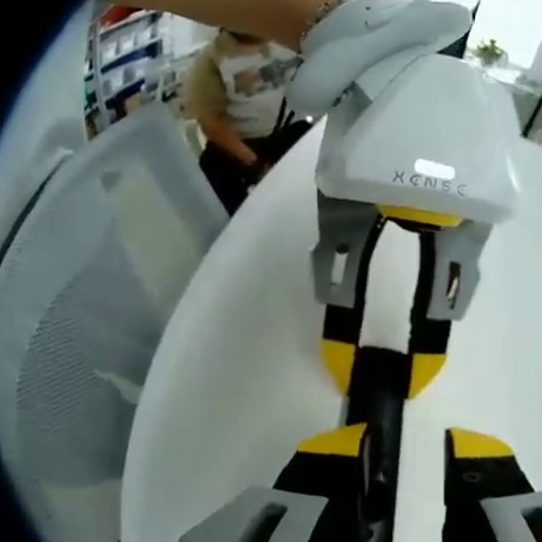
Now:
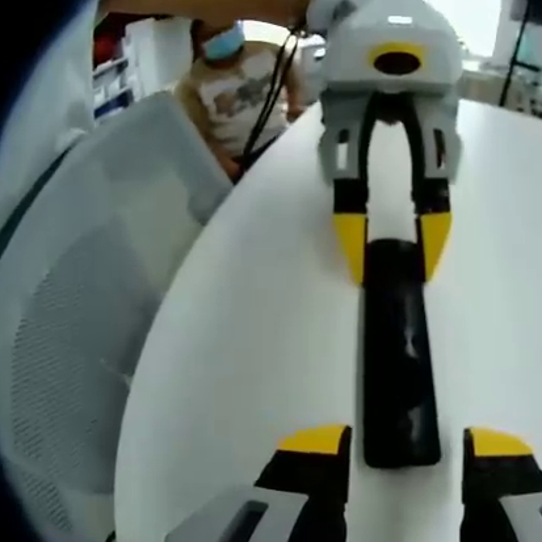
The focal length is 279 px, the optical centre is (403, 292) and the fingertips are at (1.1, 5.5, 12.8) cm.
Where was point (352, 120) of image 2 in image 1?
[356, 231]
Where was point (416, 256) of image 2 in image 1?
[404, 371]
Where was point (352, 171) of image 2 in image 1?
[347, 292]
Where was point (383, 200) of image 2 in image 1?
[383, 298]
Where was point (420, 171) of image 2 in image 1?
[424, 305]
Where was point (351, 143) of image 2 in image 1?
[351, 257]
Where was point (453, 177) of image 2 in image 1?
[461, 314]
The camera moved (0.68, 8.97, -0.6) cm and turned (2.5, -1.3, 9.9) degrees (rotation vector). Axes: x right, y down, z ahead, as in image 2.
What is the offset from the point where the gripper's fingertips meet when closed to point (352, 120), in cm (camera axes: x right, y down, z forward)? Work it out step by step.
Match in image 1: (356, 231)
Lens distortion: too large to triangulate
Depth by eye ≈ 15.0 cm
Right of the camera ≈ -3.2 cm
Down from the camera ≈ -11.0 cm
Offset = (right, down, depth) - fingertips = (-3.2, -11.0, 15.0) - (1.1, 5.5, 12.8) = (-4.3, -16.5, 2.2) cm
Would closing now pinch that exact spot? no
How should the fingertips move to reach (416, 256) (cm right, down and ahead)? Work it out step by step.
Match in image 1: (404, 371)
Lens distortion: small
Without the rotation = (404, 371) rotated by (-2.5, 1.3, -9.9) degrees = (425, 382)
Disparity in y = 382 - 256 = 126 px
Pixels from centre = 382 - 292 = 90 px
Depth = (focal length × move down - pixels from centre × move ahead) / disparity = (279 × 8.97 - 90 × (-0.6)) / 126 = (2502.63 - (-54)) / 126 = 2556.63 / 126 = 20.3 cm
Right of the camera = (x - centre x) × depth / focal length = (416 - 403) × 20.3 / 279 = 0.9 cm
Down from the camera = (y - centre y) × depth / focal length = (256 - 292) × 20.3 / 279 = -2.6 cm
Offset = (right, down, depth) - fingertips = (0.9, -2.6, 20.3) - (1.1, 5.5, 12.8) = (-0.2, -8.1, 7.5) cm
Would closing now pinch that exact spot? no
